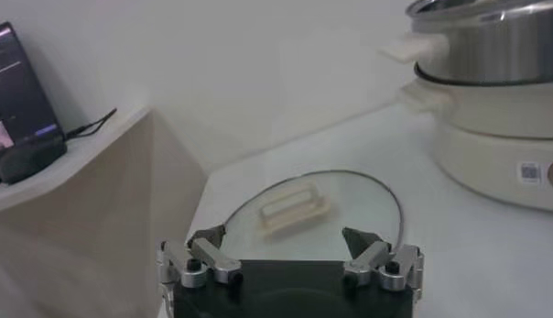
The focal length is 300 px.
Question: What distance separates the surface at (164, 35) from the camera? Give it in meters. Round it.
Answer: 0.60 m

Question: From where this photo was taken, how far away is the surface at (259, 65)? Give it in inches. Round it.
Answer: 25 in

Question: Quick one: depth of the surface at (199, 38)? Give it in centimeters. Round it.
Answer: 61 cm

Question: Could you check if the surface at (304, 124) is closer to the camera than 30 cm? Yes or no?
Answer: no

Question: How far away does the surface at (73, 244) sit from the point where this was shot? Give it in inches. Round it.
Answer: 31 in

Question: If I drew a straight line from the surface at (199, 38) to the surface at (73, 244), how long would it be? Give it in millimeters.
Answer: 642 mm

